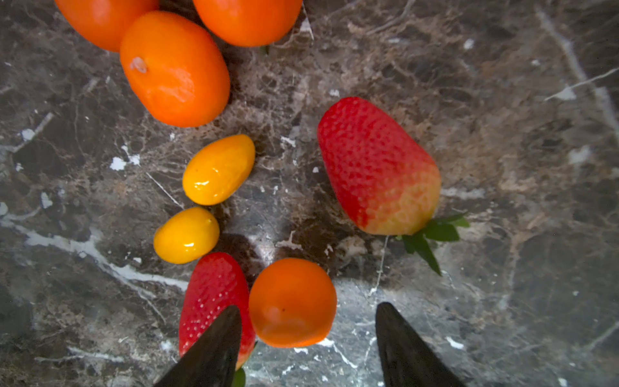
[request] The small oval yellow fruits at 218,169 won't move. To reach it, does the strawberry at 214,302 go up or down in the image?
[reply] up
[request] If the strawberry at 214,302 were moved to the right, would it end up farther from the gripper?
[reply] no
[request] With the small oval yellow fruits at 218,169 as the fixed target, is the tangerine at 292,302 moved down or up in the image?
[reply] up
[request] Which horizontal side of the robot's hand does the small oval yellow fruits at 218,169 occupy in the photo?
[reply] left
